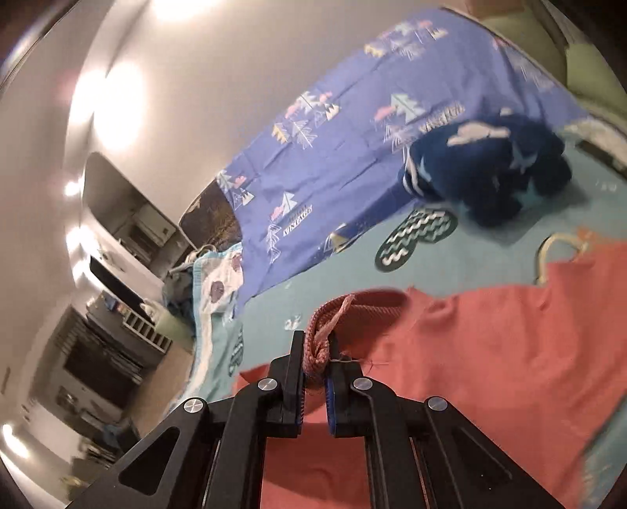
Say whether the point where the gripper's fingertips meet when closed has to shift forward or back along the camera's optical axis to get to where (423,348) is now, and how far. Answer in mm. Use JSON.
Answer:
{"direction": "forward", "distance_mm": 68}

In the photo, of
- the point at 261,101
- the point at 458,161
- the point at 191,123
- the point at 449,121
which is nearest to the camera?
the point at 458,161

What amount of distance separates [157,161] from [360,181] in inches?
59.06

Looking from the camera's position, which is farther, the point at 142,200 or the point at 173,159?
the point at 142,200

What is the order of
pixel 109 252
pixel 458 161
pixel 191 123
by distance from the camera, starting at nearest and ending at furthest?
pixel 458 161 < pixel 191 123 < pixel 109 252

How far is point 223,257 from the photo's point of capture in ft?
3.933

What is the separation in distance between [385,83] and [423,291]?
2.696ft

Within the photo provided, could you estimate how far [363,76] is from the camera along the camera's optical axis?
69.9 cm

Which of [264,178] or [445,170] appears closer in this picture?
[445,170]

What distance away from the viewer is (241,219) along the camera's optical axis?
1.176m

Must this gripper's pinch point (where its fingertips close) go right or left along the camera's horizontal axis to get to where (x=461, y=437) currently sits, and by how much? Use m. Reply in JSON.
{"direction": "right", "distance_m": 0.043}

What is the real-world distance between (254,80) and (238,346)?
47.76 inches

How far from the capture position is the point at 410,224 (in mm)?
377

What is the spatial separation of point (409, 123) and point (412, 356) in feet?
2.271

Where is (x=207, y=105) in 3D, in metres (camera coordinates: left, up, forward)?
(0.606, 0.952, 1.006)

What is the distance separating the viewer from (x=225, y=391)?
0.650m

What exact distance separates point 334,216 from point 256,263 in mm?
458

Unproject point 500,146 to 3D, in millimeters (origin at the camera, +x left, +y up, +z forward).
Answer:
(-211, 148, 185)

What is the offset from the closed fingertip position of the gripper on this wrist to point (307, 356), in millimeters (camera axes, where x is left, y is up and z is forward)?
(4, 2, -31)

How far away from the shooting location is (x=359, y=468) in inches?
6.67

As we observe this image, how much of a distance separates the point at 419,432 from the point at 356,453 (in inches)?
6.78

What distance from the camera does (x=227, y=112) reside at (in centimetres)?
103.0

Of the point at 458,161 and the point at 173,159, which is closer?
the point at 458,161

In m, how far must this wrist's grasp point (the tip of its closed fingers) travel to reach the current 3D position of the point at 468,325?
0.161

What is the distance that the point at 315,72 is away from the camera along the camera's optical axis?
83.2 centimetres

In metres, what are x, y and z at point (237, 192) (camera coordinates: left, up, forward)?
(0.403, 0.431, 1.157)

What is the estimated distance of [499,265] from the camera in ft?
0.680
